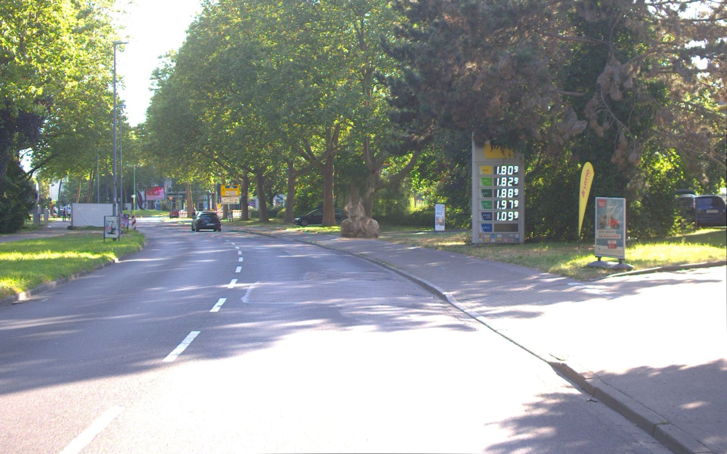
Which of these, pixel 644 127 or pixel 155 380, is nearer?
pixel 155 380

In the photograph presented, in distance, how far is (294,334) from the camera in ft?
51.5

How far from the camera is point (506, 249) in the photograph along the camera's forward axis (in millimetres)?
38621

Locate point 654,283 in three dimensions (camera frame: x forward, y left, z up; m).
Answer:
(24.37, -5.51, -1.15)

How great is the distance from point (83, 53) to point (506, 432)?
39.1m

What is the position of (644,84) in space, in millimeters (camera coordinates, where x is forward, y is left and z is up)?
(36882, -8058, 3886)

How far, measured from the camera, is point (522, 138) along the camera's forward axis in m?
43.0

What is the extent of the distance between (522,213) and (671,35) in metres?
7.63

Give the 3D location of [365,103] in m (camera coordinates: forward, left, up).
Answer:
(73.01, -0.26, 6.66)

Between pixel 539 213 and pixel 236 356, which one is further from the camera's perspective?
pixel 539 213

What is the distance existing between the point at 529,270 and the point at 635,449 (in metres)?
20.6

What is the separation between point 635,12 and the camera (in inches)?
1417

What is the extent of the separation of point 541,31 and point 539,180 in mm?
9903

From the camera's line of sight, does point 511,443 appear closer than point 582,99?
Yes

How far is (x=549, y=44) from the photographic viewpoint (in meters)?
36.7

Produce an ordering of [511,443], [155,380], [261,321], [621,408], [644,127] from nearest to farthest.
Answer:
1. [511,443]
2. [621,408]
3. [155,380]
4. [261,321]
5. [644,127]

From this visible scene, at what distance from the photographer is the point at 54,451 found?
812 cm

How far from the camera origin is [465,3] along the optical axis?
38.6 metres

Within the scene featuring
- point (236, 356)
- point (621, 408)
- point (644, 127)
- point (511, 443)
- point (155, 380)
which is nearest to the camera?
point (511, 443)

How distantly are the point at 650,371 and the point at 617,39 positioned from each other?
1079 inches

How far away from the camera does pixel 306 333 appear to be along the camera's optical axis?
51.4ft

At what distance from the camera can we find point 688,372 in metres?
11.6

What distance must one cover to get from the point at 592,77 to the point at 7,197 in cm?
4766
